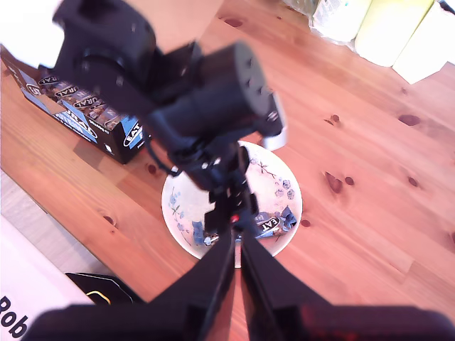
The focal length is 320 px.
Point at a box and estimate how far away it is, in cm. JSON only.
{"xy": [116, 134], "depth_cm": 43.0}
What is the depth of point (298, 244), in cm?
45.5
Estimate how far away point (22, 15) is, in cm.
20.0
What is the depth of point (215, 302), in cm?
8.1
